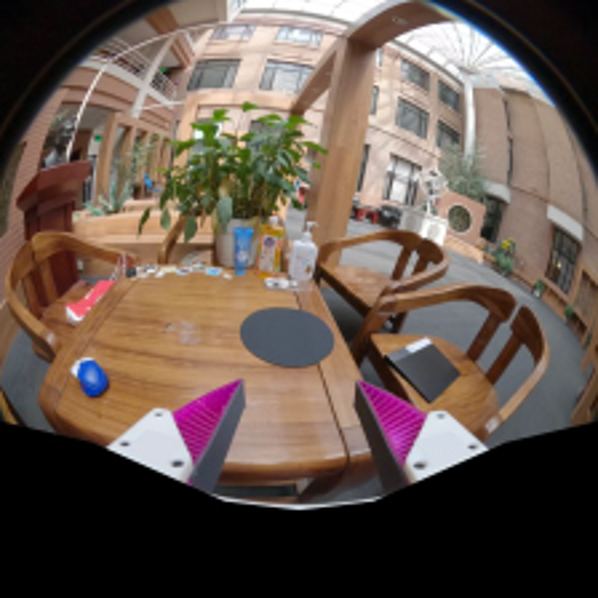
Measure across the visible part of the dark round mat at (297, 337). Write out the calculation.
True size ≈ 20.5 cm
Opposite edges: (241, 337), (332, 337)
Size in pixels = 332 − 241 = 91 px
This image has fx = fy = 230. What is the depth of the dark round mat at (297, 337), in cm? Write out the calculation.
Distance = focal length × true size / size in pixels = 230 × 20.5 / 91 = 51.8 cm
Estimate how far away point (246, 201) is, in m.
1.07
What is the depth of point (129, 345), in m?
0.38
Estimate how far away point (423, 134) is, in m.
5.30
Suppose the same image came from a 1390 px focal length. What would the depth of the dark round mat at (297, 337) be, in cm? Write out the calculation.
Distance = focal length × true size / size in pixels = 1390 × 20.5 / 91 = 313.1 cm
